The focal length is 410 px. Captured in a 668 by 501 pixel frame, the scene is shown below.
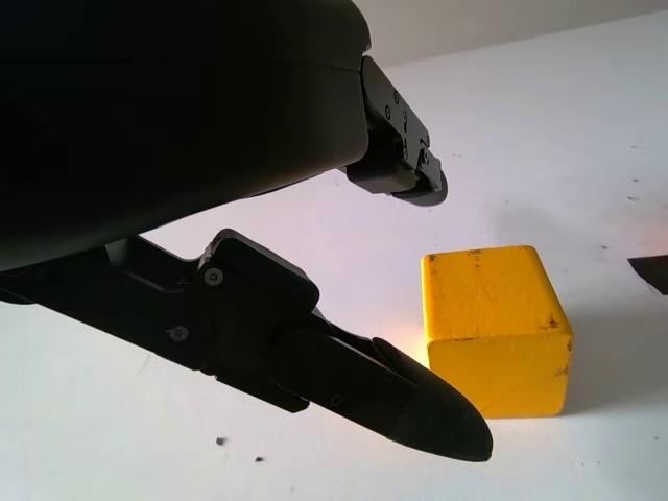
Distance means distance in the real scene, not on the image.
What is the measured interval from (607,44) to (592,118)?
19.1 cm

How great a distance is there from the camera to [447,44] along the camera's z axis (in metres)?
0.529

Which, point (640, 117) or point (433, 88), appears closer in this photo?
point (640, 117)

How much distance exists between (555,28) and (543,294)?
1.667 feet

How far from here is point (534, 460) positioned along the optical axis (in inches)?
5.75

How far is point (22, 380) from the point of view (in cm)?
23.2

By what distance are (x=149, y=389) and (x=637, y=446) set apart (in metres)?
0.212

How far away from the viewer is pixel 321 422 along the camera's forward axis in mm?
176

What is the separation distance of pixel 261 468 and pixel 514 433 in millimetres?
100

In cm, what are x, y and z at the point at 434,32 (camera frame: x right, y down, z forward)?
(13.0, -27.4, 52.1)

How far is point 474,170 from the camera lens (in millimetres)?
308

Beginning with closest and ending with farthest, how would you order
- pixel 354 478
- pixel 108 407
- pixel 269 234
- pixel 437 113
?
pixel 354 478 → pixel 108 407 → pixel 269 234 → pixel 437 113

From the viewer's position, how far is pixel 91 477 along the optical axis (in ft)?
0.582

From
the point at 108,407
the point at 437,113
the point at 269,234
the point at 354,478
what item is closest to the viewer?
the point at 354,478

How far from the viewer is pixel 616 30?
470 mm

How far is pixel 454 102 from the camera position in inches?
16.27

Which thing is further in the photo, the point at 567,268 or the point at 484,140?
the point at 484,140

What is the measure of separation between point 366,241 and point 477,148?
0.136 meters

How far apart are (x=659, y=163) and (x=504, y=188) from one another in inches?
3.63

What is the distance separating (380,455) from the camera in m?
0.159

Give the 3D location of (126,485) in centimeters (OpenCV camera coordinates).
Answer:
(-8.7, 10.1, 17.1)

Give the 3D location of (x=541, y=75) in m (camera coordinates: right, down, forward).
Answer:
(0.216, -0.177, 0.421)

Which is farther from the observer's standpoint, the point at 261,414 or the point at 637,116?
the point at 637,116
